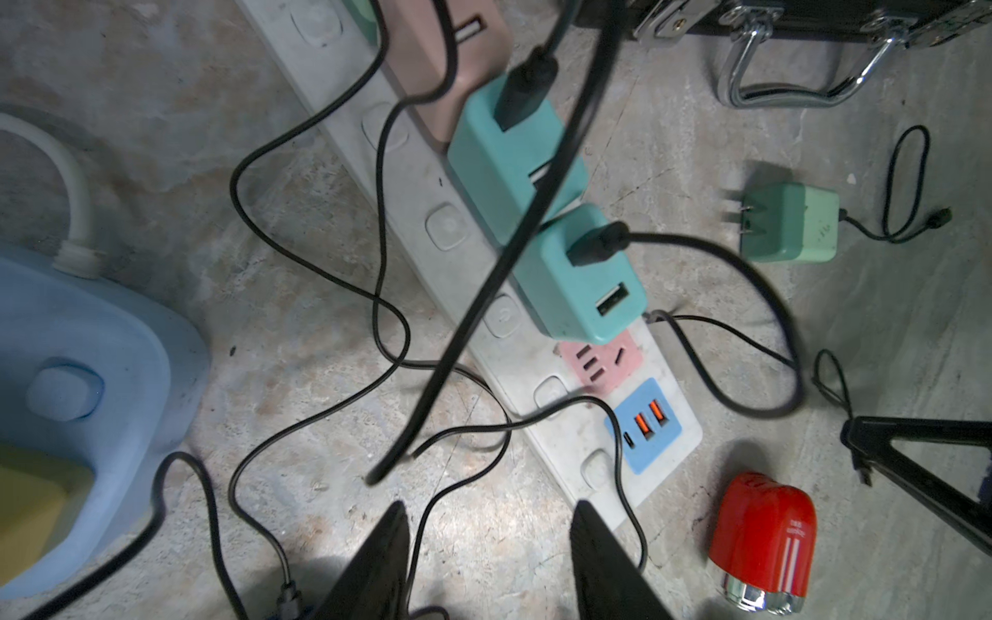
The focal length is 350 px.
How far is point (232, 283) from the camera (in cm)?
15.2
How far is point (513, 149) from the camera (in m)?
0.102
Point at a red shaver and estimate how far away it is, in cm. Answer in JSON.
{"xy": [766, 524], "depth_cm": 19.8}
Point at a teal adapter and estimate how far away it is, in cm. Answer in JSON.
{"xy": [497, 160], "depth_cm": 10.2}
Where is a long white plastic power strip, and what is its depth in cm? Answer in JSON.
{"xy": [318, 46], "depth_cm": 13.0}
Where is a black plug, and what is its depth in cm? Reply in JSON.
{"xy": [607, 239], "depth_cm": 9.4}
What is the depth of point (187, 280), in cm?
14.8
